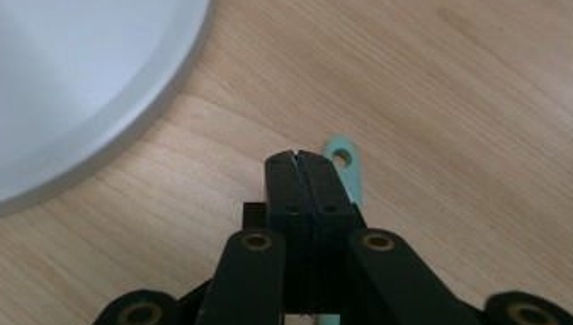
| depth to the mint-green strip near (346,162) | 14.4 centimetres |
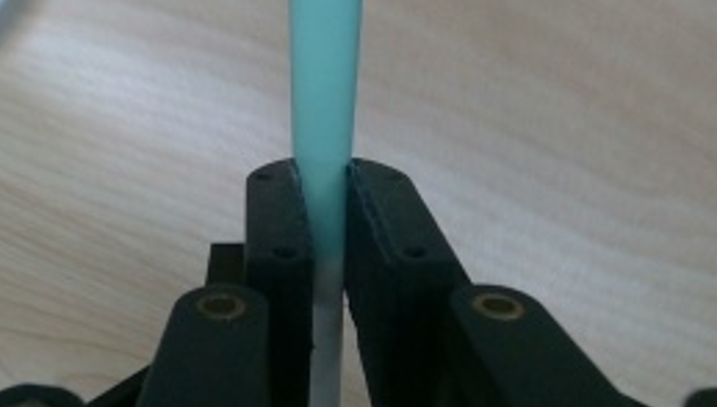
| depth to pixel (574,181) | 19.5 centimetres |
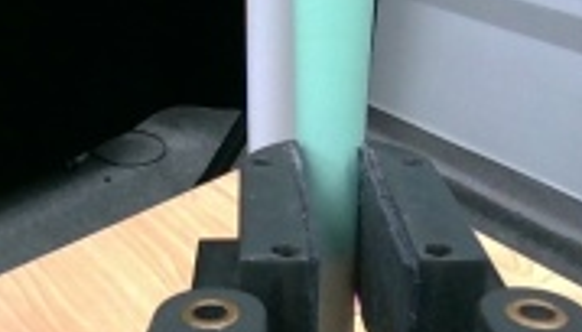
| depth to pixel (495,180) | 180.4 centimetres |
